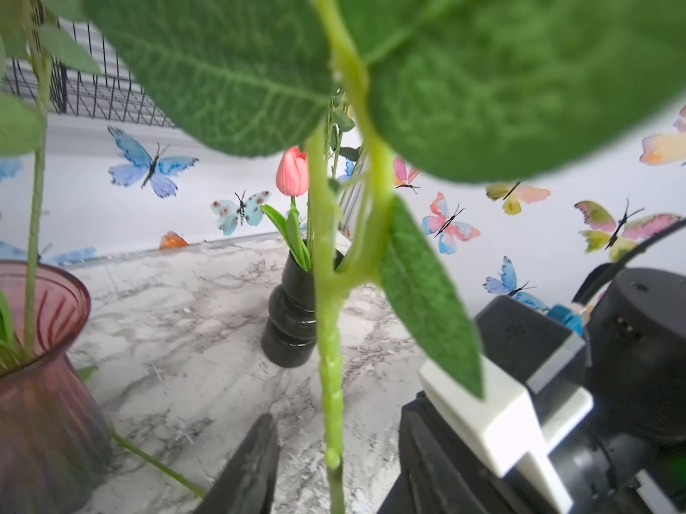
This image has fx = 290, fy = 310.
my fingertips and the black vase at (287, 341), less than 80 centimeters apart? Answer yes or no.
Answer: yes
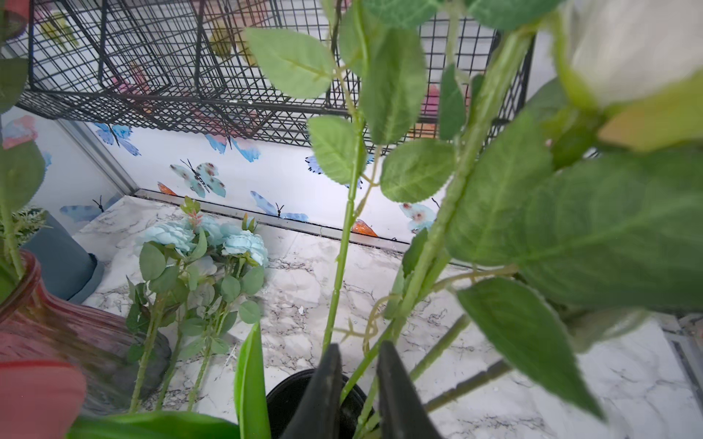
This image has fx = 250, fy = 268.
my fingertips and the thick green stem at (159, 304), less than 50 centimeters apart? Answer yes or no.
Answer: yes
